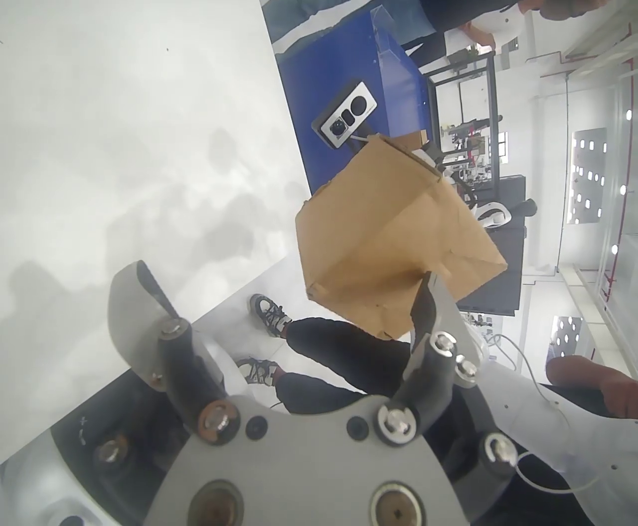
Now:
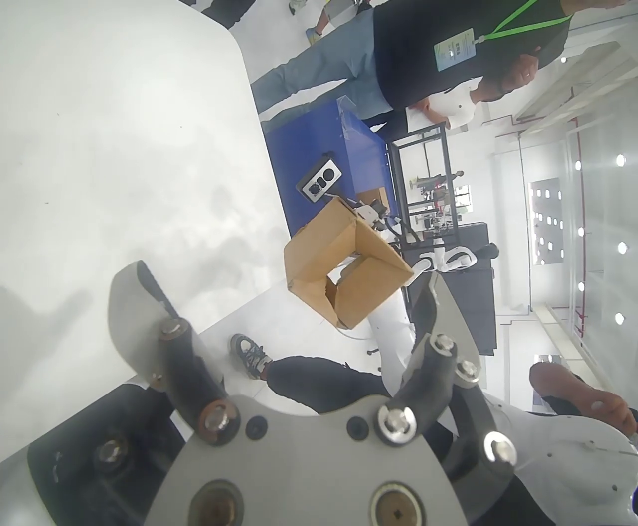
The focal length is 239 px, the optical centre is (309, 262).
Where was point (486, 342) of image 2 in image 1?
[508, 303]
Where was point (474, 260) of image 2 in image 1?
[508, 217]
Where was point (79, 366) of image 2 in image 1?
[67, 361]
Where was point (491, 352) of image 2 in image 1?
[512, 313]
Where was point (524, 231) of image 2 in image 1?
[561, 187]
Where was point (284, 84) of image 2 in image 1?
[301, 4]
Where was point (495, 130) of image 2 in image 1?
[540, 68]
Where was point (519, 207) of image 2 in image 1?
[560, 159]
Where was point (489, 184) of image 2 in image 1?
[530, 131]
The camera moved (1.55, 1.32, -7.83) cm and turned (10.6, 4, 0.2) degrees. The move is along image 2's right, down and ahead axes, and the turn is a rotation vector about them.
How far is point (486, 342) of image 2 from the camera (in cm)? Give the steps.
In image 1: (508, 303)
Lens distortion: too large to triangulate
Depth by eye ≈ 410.2 cm
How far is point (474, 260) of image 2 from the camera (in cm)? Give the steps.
In image 1: (508, 217)
Lens distortion: too large to triangulate
Depth by eye ≈ 282.3 cm
